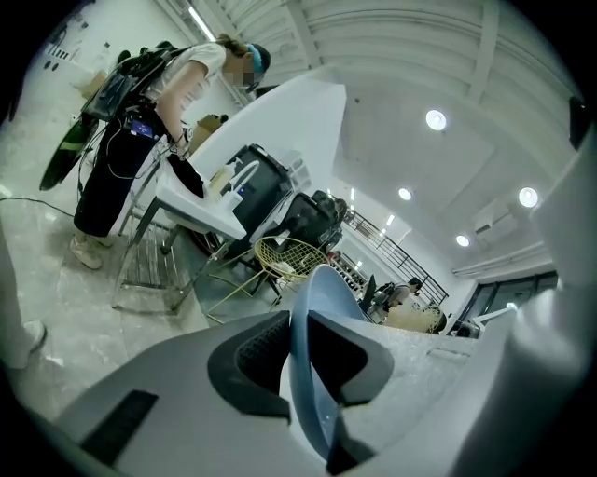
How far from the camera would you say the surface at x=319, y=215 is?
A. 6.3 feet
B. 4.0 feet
B
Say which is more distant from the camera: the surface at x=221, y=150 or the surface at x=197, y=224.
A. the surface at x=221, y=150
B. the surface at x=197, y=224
A
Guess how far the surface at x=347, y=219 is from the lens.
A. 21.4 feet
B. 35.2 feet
A
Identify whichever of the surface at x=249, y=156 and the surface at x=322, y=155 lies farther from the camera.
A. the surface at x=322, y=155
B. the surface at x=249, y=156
A
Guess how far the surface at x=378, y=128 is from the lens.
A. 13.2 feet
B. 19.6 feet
A
